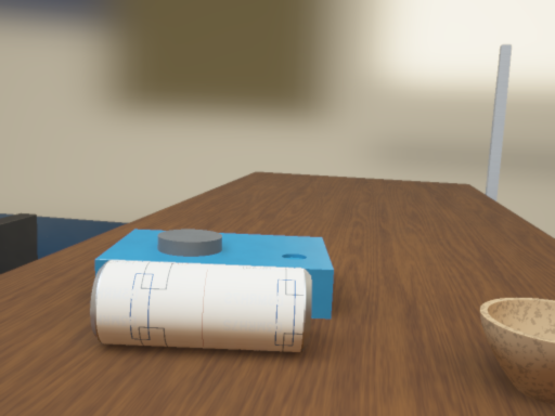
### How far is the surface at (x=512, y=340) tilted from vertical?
13°.

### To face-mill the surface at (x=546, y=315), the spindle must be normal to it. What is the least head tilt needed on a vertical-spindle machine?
72°.

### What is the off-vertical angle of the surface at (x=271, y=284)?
52°.

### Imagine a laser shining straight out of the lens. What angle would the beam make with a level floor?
9°.

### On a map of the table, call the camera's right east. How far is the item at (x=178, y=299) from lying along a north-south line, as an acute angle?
90°.

